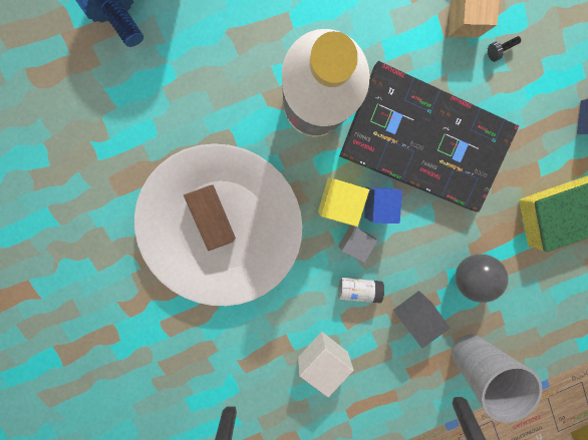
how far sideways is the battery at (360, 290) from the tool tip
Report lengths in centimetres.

About 4.5 centimetres to the right.

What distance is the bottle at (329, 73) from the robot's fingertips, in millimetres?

Around 191 millimetres to the bottle at (329, 73).

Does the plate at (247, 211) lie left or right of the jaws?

Hmm, left.

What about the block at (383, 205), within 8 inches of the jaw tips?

nope

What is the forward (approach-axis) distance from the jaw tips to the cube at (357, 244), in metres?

0.253 metres along the approach axis.

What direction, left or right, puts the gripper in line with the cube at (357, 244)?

The answer is right.

